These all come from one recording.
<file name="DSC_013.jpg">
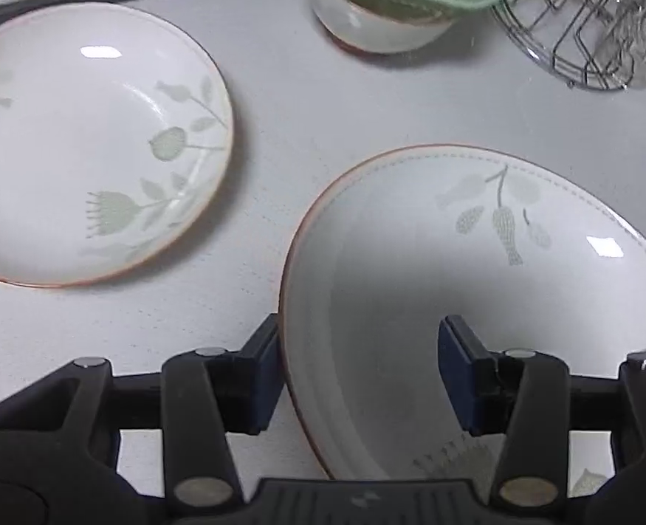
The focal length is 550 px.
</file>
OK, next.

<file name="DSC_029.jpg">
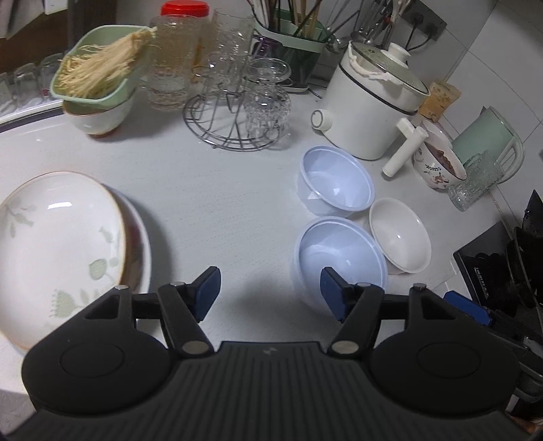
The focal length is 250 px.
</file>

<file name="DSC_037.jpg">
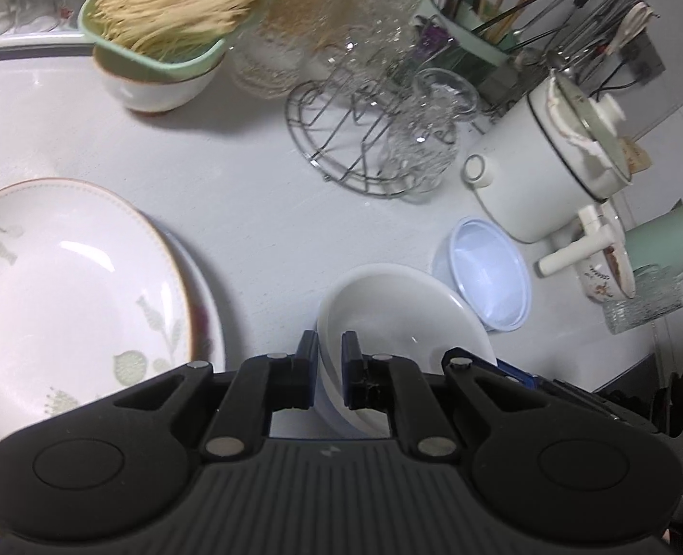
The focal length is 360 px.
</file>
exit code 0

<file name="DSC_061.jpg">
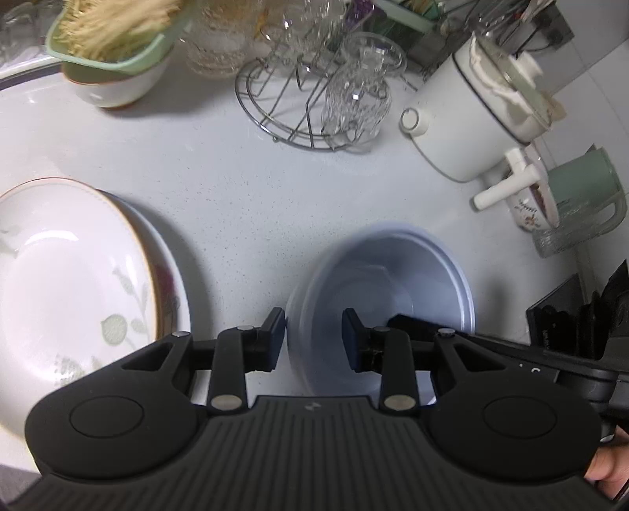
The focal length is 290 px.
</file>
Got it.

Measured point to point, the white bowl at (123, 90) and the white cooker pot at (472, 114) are 37.8 cm apart.
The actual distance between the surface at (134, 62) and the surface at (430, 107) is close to 35.1 cm.
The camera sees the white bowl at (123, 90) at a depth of 18.8 cm.
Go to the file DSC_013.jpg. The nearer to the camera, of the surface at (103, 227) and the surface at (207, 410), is the surface at (207, 410).
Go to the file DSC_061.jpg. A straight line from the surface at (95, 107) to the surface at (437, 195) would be 43.5 cm long.
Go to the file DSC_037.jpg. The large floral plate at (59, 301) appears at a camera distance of 18.1 cm.
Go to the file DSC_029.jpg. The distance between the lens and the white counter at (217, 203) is 30.7 cm.
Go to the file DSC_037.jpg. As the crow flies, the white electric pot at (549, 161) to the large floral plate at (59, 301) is 45.9 cm.
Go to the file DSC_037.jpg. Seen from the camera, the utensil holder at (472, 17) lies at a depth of 34.4 cm.
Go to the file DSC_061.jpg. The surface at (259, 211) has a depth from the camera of 26.1 cm.
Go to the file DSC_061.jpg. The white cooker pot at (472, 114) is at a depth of 30.1 cm.
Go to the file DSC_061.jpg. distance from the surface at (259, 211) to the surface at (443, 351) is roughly 20.8 cm
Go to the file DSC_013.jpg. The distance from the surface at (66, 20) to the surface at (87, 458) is 30.5 cm.
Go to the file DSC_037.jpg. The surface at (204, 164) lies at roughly 27.5 cm from the camera.
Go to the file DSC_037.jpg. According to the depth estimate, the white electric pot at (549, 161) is 33.2 cm from the camera.
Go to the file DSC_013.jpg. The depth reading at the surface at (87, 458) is 6.8 cm.
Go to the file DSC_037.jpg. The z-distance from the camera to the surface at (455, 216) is 39.7 cm.
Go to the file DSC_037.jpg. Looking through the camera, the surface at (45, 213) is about 16.8 cm away.
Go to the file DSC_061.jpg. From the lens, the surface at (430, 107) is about 34.6 cm away.
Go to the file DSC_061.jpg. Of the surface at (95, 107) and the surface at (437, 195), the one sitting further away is the surface at (437, 195).
